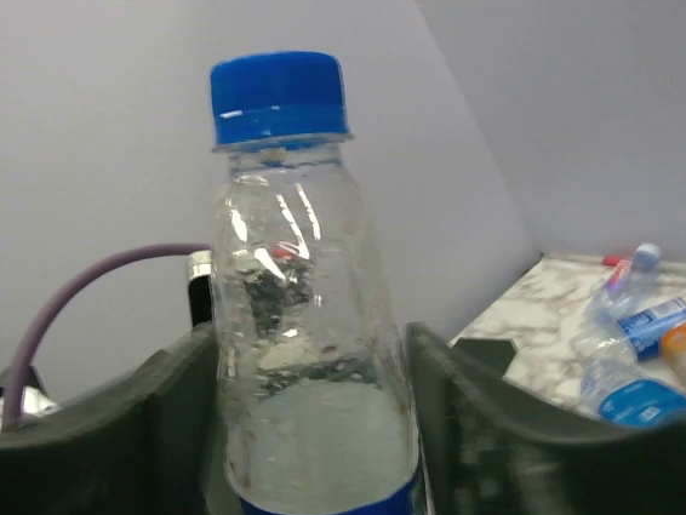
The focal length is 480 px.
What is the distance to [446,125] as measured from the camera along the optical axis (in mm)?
877

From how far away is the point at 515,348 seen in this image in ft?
2.461

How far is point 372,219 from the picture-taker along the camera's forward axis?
83.2cm

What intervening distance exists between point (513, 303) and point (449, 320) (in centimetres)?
12.4

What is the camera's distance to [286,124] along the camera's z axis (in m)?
0.110

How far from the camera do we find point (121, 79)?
63.1cm

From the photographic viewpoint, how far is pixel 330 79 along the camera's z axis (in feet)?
0.383

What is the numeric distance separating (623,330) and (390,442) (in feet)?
1.933

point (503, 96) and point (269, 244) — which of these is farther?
point (503, 96)

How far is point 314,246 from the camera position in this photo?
0.372 feet

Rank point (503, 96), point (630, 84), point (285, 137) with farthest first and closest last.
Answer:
point (503, 96) > point (630, 84) > point (285, 137)

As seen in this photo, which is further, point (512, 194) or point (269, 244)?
point (512, 194)

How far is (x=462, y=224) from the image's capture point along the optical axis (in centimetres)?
91.1

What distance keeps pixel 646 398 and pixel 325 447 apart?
0.528 meters

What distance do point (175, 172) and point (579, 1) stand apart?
585mm

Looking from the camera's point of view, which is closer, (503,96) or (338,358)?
(338,358)

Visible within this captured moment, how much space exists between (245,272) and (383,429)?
0.052 metres

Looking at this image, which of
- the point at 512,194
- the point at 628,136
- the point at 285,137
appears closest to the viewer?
the point at 285,137

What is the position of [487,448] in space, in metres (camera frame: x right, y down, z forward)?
(0.023, 0.030, 0.075)

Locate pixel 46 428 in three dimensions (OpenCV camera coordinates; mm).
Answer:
(-46, 27, 71)

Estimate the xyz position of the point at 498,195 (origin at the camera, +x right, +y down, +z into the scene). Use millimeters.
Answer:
(305, -121, 941)

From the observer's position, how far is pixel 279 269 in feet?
0.370

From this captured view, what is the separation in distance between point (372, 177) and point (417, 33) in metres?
0.264
